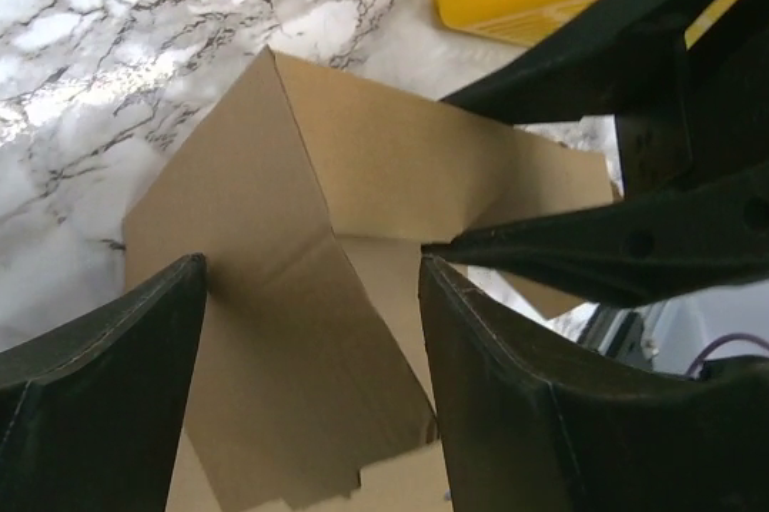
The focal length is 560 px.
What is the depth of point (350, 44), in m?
0.29
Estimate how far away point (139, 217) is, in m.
0.19
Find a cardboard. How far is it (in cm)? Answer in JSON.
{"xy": [310, 186], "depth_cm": 13.9}
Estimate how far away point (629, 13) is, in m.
0.17
